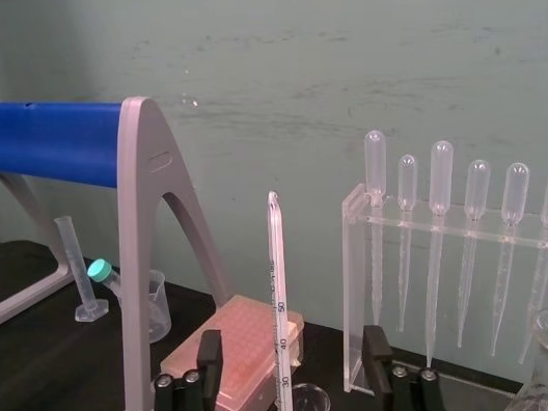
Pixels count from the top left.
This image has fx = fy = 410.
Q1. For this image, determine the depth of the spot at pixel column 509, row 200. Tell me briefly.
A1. The range from the camera to the spot at pixel column 509, row 200 is 27.2 centimetres.

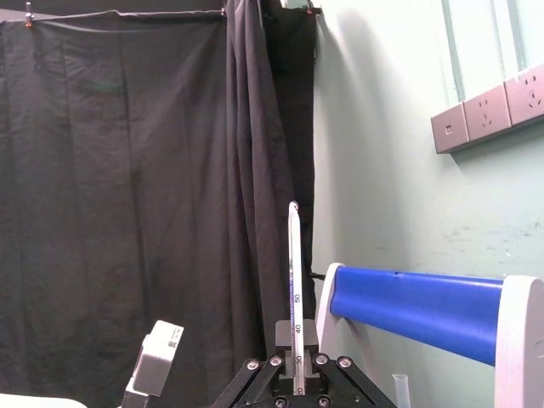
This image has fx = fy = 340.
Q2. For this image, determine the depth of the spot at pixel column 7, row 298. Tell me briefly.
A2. The range from the camera to the spot at pixel column 7, row 298 is 103.4 centimetres.

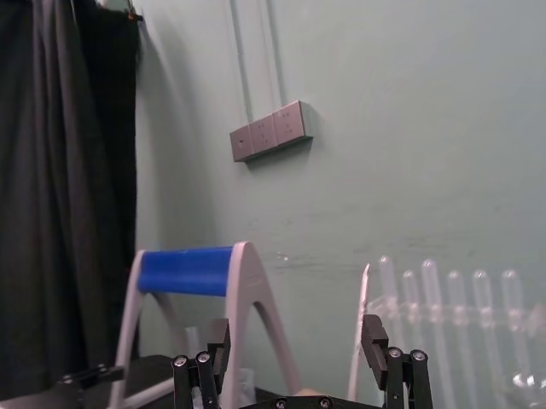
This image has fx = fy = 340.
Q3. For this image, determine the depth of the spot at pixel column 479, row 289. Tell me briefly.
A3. The range from the camera to the spot at pixel column 479, row 289 is 31.9 centimetres.

